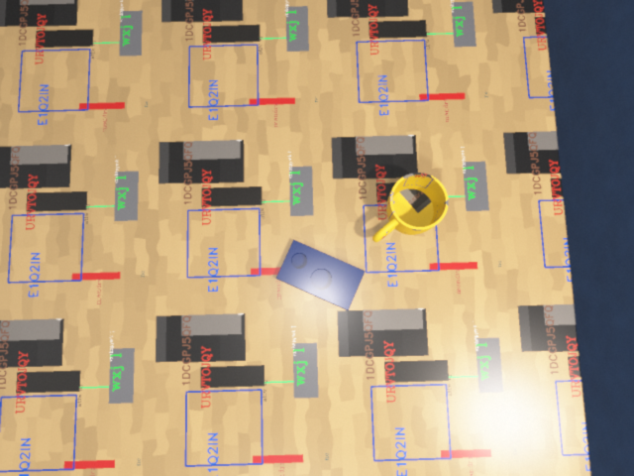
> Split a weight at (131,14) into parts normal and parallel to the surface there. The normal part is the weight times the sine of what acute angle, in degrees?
Approximately 90 deg.
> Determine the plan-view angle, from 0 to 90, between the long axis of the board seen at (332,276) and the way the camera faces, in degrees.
Approximately 65 deg.
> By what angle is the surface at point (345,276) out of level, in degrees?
Approximately 0 deg.
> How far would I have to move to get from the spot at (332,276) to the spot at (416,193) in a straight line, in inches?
Approximately 6.3 in.
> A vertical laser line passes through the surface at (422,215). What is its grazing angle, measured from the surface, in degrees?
Approximately 90 deg.
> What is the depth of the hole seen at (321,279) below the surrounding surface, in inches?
Approximately 0.3 in.
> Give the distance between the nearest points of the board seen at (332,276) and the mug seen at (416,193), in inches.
Approximately 1.6 in.
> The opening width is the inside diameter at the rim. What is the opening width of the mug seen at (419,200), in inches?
Approximately 2.6 in.
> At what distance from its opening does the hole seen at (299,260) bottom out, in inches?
Approximately 0.3 in.
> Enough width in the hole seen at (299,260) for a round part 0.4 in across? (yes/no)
Yes.
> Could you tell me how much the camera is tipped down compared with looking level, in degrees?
Approximately 81 deg.
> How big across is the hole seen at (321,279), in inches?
Approximately 1.1 in.
